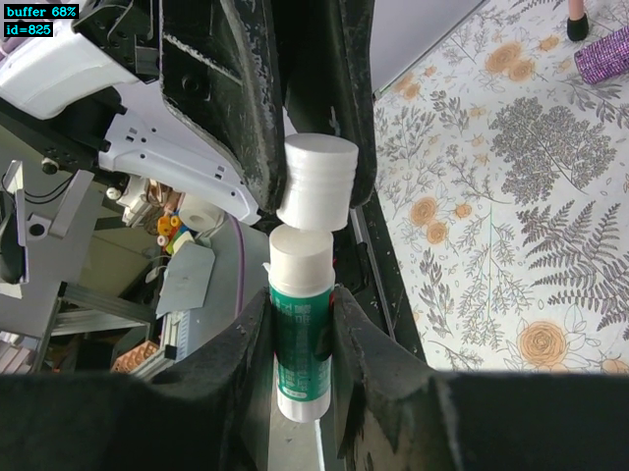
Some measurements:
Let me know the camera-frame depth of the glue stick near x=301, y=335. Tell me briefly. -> The depth is 12.5 cm.
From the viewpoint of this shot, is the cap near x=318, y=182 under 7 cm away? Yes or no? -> no
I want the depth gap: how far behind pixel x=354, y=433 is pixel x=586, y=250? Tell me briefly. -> About 29.4 cm further away.
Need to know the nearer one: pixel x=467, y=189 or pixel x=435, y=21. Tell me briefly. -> Going with pixel x=467, y=189.
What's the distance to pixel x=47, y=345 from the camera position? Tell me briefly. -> The camera is 205.7 cm from pixel x=47, y=345.
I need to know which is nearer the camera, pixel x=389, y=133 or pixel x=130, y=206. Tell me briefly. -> Pixel x=389, y=133 is the nearer one.
